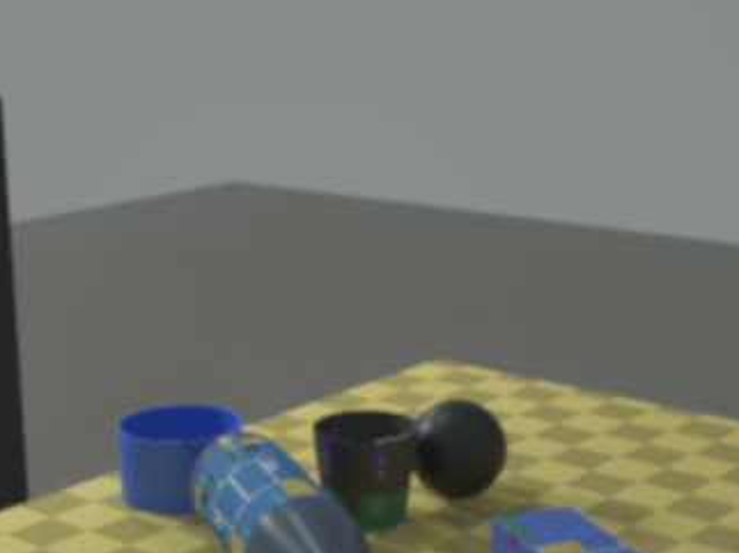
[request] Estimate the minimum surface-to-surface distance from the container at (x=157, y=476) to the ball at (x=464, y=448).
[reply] 0.111 m
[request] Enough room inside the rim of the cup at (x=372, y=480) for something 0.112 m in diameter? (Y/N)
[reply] N
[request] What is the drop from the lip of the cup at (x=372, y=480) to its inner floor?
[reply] 0.058 m
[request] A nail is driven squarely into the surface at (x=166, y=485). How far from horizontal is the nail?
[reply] 1 deg
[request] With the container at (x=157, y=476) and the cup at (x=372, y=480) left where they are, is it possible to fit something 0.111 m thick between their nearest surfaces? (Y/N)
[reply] N
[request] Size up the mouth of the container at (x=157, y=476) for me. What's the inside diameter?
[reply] 0.082 m
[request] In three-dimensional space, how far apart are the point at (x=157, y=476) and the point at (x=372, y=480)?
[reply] 0.145 m
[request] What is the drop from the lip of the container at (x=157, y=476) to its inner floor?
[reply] 0.048 m
